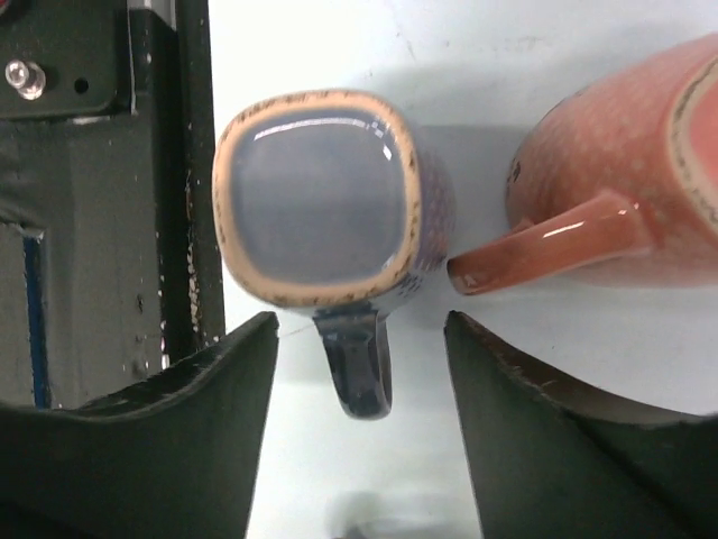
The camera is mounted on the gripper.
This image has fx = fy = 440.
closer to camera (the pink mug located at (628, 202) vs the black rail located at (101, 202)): pink mug
